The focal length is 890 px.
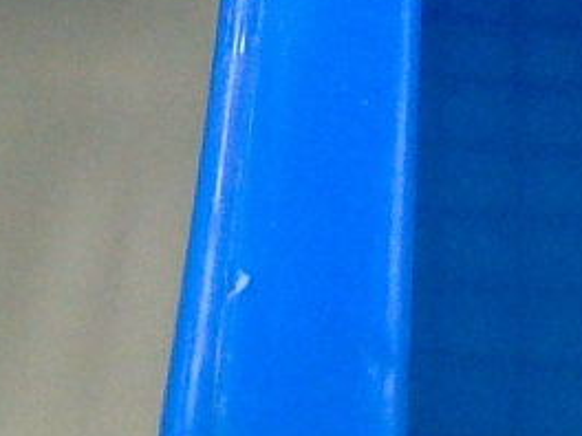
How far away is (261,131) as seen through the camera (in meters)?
0.075

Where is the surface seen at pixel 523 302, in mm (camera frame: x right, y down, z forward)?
(59, 22, 239)

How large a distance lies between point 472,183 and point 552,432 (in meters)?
0.069

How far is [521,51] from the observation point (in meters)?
0.267

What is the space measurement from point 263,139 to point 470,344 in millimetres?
170

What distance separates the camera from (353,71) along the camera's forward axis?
78mm

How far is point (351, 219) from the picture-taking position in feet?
0.239

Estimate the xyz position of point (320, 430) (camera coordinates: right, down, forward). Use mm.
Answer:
(2, 16, 67)

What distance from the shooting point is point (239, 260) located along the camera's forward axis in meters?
0.071

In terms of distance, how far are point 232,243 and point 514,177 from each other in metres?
0.192

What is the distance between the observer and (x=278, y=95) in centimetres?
7.6

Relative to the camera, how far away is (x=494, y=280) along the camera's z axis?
0.241 metres

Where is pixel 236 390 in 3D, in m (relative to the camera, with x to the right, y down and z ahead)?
(-0.004, 0.013, 0.068)

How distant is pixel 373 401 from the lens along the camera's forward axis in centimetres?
6.8

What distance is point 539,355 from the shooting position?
0.233 m

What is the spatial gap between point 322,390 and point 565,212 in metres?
0.194
